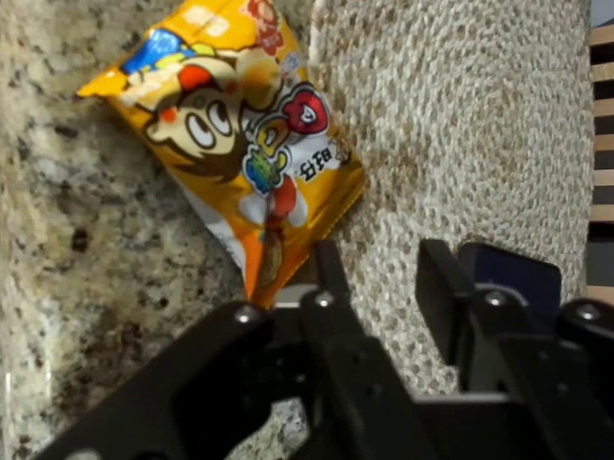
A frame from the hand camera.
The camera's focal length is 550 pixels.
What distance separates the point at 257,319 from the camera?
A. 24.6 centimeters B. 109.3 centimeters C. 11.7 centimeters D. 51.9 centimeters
C. 11.7 centimeters
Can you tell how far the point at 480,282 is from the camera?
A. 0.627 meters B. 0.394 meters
B. 0.394 meters
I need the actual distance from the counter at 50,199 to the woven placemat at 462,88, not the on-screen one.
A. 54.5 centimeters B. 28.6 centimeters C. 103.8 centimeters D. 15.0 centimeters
B. 28.6 centimeters
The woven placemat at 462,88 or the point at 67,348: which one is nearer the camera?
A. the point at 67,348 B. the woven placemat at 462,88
A. the point at 67,348
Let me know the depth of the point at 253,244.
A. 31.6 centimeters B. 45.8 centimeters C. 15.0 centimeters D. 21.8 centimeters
D. 21.8 centimeters
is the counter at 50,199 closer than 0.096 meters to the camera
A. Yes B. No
B. No
